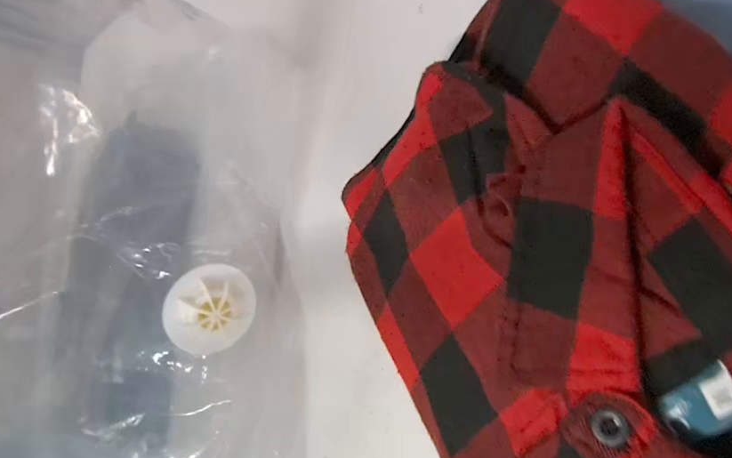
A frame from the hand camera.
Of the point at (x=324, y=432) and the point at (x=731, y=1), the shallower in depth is the point at (x=731, y=1).
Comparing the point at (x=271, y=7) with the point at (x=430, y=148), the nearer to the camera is the point at (x=430, y=148).
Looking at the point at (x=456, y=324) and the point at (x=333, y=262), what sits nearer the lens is the point at (x=456, y=324).
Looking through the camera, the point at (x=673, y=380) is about 7 inches away.
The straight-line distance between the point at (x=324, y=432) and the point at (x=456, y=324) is 6 inches.
